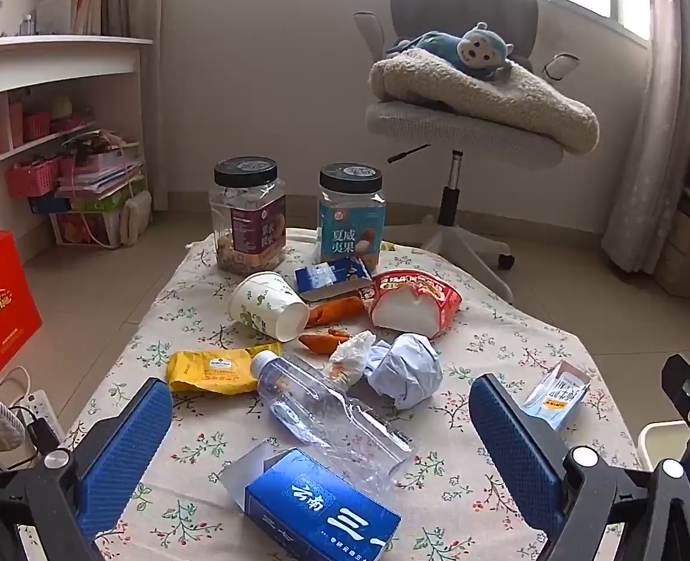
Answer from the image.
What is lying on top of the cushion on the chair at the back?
A blue stuffed toy
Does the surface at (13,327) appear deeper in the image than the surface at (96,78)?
no
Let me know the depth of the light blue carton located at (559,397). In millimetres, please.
339
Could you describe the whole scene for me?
A table covered with a white floral cloth holds two black-lidded jars and scattered litter, including a paper cup, a clear bottle, crumpled paper, wrappers, orange peel-like pieces and boxes. Behind it is a grey swivel chair with a fluffy cushion, with shelves of belongings on the left and a curtain on the right. A pair of blue-padded gripper fingers is visible in the foreground.
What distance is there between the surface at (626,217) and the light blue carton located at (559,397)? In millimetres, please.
1335
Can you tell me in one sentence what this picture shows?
Two dark-blue-padded gripper fingers reach toward a table with a floral cloth, cluttered with jars, empty packaging, a plastic bottle and other litter.
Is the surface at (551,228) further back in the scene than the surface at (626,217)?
yes
